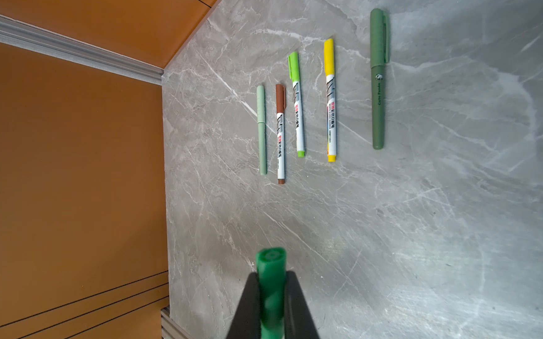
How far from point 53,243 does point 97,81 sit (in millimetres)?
423

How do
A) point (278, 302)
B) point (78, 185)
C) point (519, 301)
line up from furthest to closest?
point (78, 185) > point (519, 301) > point (278, 302)

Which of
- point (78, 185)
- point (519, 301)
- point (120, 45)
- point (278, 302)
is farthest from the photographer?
point (120, 45)

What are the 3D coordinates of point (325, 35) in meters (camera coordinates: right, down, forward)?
(0.072, -0.165, 0.270)

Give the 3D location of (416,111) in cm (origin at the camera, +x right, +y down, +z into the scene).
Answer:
(14.2, -5.3, 20.1)

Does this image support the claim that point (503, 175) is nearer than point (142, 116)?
Yes

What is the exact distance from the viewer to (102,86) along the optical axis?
0.614m

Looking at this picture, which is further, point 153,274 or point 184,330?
point 153,274

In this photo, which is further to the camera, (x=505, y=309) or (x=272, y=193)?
(x=272, y=193)

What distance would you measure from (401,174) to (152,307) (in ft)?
2.535

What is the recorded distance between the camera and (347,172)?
0.249 meters

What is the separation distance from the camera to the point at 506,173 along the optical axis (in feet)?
0.525

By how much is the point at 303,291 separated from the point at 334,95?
0.813ft

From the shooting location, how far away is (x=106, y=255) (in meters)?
0.590

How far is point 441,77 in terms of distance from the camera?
188mm

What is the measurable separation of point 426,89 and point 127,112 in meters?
0.756

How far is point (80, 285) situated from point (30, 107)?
435mm

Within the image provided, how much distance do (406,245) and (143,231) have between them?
699 mm

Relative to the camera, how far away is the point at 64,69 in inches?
22.18

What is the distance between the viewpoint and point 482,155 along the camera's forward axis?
0.556 ft

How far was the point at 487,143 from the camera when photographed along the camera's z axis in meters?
0.167

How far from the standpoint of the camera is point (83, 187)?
56.8 cm

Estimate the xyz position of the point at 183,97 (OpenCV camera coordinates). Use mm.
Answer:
(-243, -186, 575)
